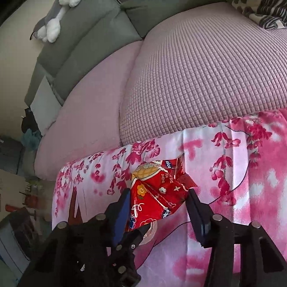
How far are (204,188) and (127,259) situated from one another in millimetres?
97

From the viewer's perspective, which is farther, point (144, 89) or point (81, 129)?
point (81, 129)

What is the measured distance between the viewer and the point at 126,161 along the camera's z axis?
0.200 meters

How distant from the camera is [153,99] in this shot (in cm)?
22.0

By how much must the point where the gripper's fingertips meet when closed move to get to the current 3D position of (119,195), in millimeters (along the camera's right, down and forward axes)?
(-50, 26, 59)

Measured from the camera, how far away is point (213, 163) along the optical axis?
0.122 m

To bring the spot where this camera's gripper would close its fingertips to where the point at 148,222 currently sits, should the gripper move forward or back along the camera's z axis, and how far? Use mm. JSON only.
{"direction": "back", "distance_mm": 22}

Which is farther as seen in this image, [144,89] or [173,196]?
[144,89]

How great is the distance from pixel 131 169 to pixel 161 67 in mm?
192

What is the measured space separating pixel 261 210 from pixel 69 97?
0.945m

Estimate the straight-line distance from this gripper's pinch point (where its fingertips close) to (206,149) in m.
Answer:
0.068

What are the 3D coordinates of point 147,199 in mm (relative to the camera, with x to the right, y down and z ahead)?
(3, 47, 107)

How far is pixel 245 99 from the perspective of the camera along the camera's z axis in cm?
12.0

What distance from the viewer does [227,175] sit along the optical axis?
10.8cm

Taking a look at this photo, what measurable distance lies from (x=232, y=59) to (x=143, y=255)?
291 millimetres

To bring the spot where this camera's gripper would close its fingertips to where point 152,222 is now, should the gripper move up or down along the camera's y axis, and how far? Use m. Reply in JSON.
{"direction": "down", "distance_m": 0.041}

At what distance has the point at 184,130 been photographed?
16.6 cm

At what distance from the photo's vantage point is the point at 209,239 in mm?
57

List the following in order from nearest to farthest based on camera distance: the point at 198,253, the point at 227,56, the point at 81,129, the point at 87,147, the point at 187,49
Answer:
the point at 198,253 → the point at 227,56 → the point at 187,49 → the point at 87,147 → the point at 81,129

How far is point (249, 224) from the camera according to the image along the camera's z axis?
5.5 centimetres

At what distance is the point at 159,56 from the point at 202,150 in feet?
0.756

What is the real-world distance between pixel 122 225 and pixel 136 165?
0.348 ft

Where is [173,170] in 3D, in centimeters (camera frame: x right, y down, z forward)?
(2.5, 2.3, 11.1)

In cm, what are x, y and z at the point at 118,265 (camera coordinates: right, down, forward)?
(-2.3, 9.4, 7.3)

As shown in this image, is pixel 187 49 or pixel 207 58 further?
pixel 187 49

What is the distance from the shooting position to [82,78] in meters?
0.730

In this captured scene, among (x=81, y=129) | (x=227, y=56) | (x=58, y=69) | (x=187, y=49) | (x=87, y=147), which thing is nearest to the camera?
(x=227, y=56)
